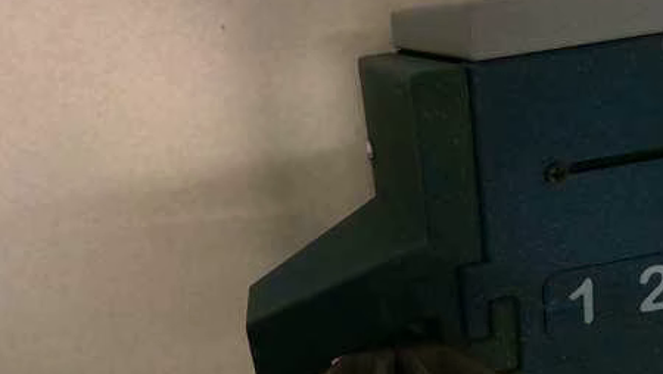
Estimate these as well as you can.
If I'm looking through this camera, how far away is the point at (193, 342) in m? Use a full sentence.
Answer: Relative to the camera, the point at (193, 342) sits at a depth of 0.150 meters.
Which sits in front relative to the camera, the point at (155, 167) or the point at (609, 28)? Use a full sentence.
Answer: Measured from the camera, the closer of the point at (155, 167) and the point at (609, 28) is the point at (609, 28).
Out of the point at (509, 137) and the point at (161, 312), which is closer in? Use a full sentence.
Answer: Comparing the point at (509, 137) with the point at (161, 312), the nearer to the camera is the point at (509, 137).
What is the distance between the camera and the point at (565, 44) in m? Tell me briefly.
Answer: The camera depth at the point at (565, 44) is 0.105 meters.
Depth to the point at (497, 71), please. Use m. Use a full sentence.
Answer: In camera coordinates, the point at (497, 71) has a depth of 0.104 meters.
